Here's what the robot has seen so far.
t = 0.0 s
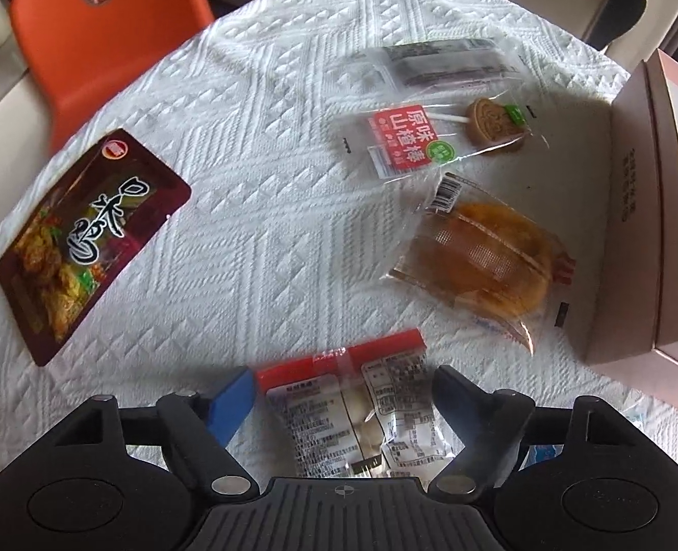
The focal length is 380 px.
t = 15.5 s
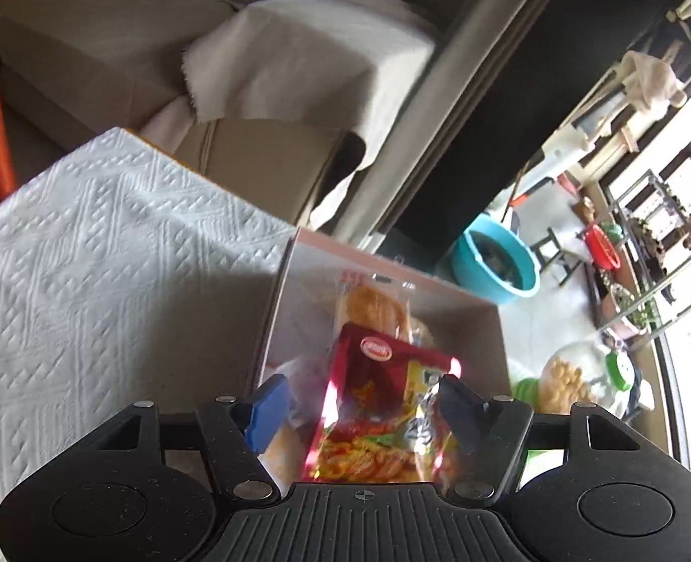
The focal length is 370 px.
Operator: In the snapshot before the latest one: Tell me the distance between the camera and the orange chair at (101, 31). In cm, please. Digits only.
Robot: 43.5
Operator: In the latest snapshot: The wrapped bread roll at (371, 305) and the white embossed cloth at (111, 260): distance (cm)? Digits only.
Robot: 22.0
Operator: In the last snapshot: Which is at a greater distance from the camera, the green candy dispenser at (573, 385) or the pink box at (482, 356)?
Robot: pink box
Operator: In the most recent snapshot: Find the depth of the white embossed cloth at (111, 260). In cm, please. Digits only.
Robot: 27.0
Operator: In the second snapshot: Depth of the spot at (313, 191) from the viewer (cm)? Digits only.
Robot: 65.2
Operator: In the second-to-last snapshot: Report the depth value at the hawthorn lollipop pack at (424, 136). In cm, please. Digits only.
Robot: 18.8
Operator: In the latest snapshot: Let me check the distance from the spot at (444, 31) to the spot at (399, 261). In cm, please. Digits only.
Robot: 74.9
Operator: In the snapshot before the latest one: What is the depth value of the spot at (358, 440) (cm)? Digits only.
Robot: 13.0
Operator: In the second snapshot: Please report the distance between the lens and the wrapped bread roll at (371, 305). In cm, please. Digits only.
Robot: 28.1
